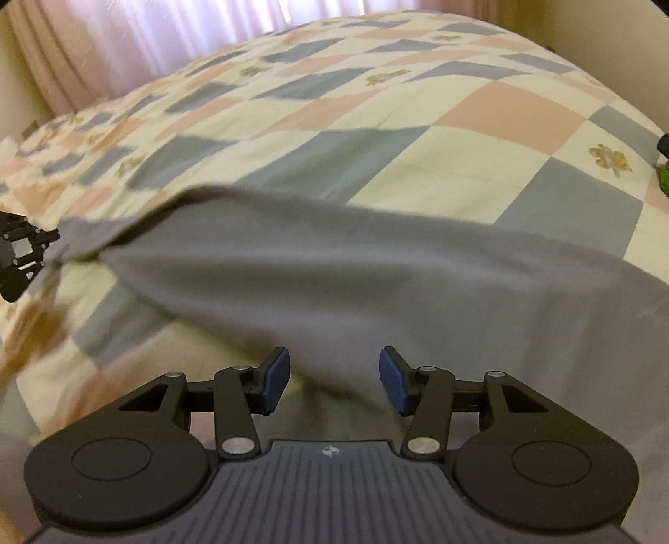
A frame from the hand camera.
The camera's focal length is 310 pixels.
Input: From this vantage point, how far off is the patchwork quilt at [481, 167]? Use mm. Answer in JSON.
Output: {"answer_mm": 265}
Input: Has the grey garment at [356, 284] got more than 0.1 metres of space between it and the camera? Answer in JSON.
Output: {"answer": true}
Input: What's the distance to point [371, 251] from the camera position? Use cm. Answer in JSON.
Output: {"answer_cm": 23.5}
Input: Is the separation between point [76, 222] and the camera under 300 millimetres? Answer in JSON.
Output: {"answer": false}
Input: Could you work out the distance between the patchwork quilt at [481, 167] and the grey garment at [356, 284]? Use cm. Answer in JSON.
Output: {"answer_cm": 17.8}
